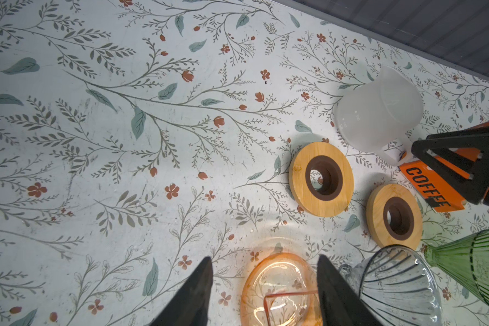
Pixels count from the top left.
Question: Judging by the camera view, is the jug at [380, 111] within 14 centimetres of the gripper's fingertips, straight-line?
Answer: No

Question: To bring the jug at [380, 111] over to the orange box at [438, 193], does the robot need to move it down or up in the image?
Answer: Down

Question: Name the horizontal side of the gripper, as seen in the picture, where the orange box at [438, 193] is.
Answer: Right

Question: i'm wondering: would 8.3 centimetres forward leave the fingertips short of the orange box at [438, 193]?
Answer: Yes

